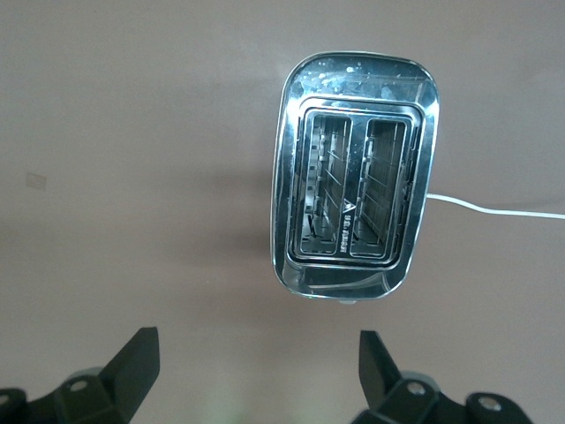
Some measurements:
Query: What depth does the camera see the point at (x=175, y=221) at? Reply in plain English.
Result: About 53.6cm from the camera.
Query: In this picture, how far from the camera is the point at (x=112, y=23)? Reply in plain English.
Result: About 46.2cm from the camera.
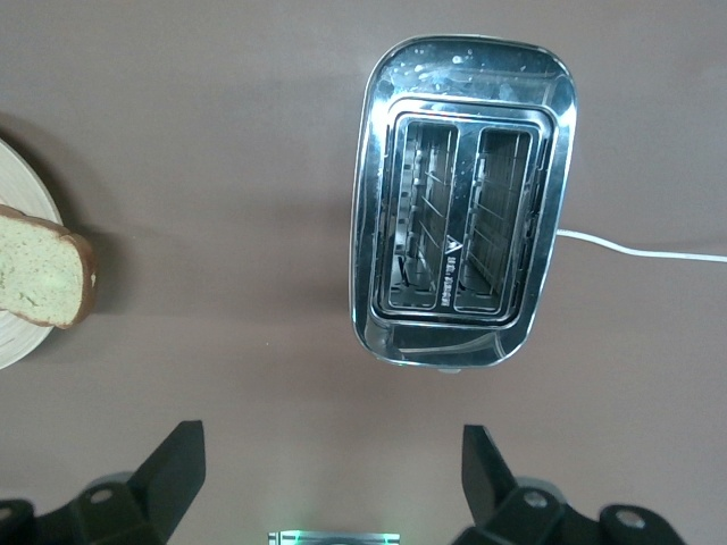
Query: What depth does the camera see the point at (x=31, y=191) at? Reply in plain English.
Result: About 46.4cm from the camera.
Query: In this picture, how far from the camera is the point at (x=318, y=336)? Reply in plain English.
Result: About 55.5cm from the camera.
